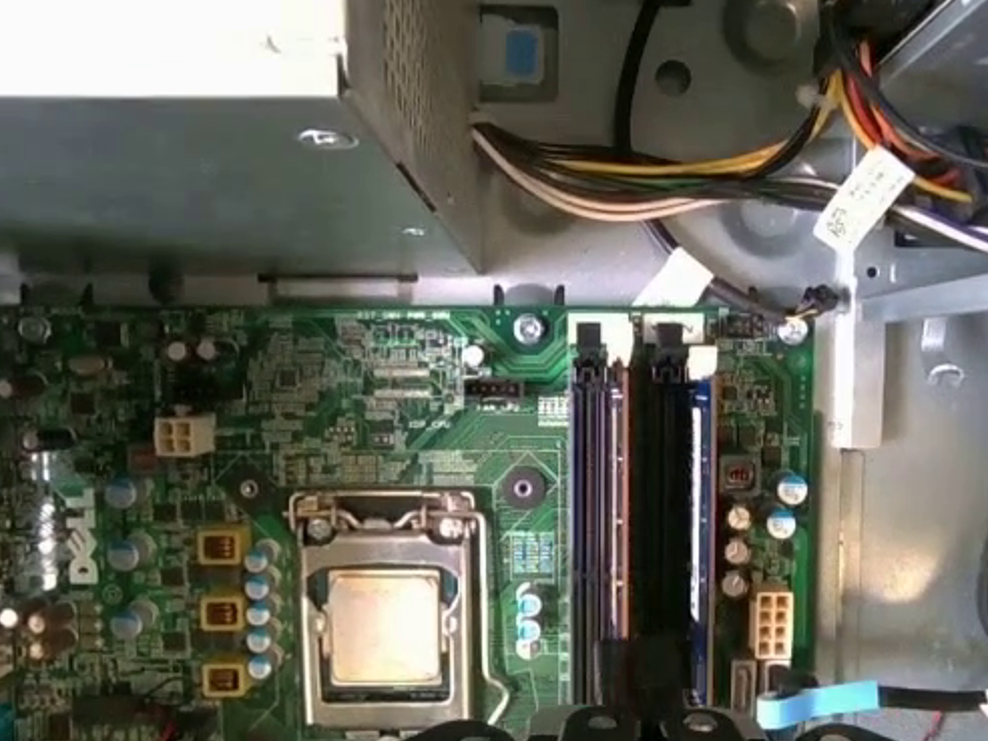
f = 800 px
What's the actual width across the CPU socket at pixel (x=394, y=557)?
roughly 4.6 centimeters
